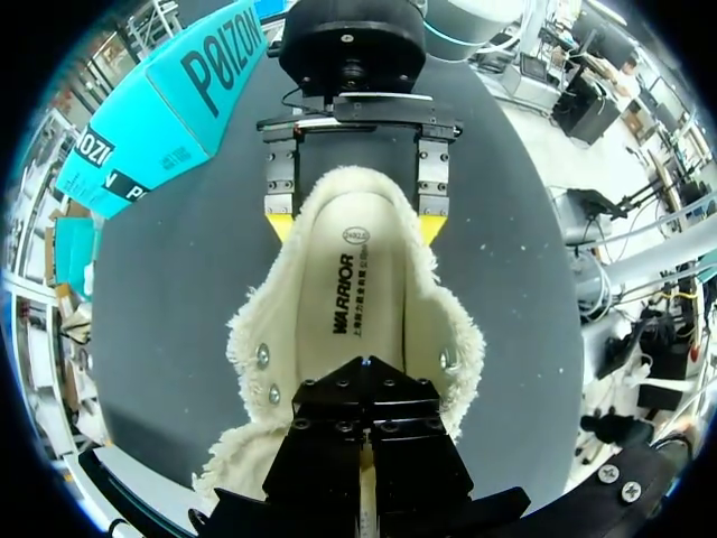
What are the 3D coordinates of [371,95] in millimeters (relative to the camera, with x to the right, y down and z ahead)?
(4, -109, 114)

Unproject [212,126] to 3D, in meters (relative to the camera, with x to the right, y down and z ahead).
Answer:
(-0.184, -0.179, 0.199)

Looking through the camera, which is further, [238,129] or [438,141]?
[238,129]

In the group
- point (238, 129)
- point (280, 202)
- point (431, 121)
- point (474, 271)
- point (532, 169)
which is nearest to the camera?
point (431, 121)

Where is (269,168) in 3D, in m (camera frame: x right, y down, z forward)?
(-0.064, -0.071, 0.139)

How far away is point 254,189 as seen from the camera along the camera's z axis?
0.197 m

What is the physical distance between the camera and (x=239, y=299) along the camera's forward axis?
0.175 m

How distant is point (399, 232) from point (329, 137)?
0.458 feet

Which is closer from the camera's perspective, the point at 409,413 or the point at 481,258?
the point at 409,413

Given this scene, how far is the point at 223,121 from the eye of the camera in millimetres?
218

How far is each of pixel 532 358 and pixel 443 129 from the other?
0.191 m

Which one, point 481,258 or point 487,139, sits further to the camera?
point 487,139

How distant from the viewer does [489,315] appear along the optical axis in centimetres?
16.7

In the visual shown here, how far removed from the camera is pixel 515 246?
17.9 centimetres

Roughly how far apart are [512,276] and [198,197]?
31.7cm

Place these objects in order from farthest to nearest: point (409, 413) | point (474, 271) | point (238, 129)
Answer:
point (238, 129) → point (474, 271) → point (409, 413)

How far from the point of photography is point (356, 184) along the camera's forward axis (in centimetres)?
15.2

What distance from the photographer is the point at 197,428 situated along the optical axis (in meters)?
0.147

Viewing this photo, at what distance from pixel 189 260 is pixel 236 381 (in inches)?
4.83

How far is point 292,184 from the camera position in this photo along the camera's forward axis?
142mm

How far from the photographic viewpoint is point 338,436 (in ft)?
0.198

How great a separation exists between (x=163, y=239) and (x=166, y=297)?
0.227 ft

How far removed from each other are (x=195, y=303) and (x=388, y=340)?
17.3 cm
